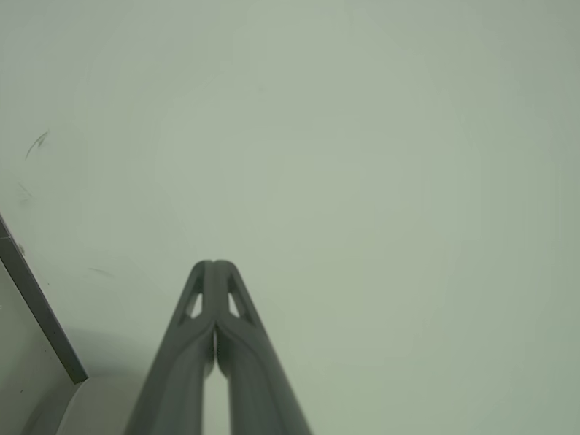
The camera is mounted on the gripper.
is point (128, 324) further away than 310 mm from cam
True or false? true
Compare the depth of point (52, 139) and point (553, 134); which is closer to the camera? Point (52, 139) sits closer.
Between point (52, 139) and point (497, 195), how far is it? I get 673 mm.
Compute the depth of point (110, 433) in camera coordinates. I'd say 528 mm.
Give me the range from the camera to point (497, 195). Point (497, 195) sits about 591 mm away.
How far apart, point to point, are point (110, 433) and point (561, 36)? About 842 mm apart.
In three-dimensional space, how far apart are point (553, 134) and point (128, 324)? It's about 771 mm.
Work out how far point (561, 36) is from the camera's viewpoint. Around 477 mm.
